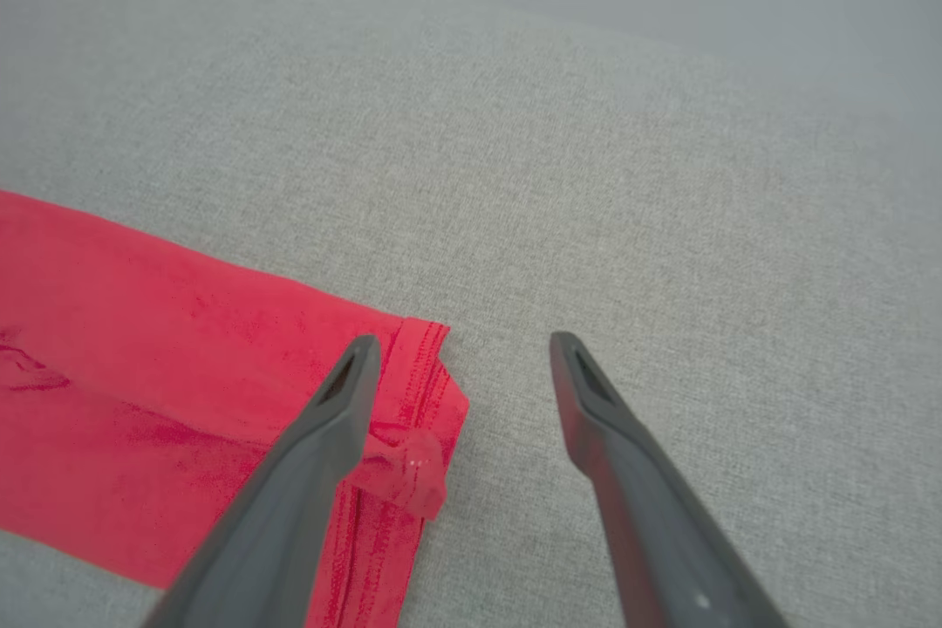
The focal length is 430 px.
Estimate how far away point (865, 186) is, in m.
0.264
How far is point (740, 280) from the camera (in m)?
0.227
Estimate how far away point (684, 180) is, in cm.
25.5
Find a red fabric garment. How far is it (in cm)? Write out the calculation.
Position in the image: (108, 376)
Edge pixels: (86, 560), (189, 250)
Span in the image = sqrt((189 - 86)**2 + (560 - 250)**2) = 327 px
Physical span ~ 14.2 cm
Depth = focal length * physical span / span in the image = 430 * 14.2 / 327 = 18.7 cm
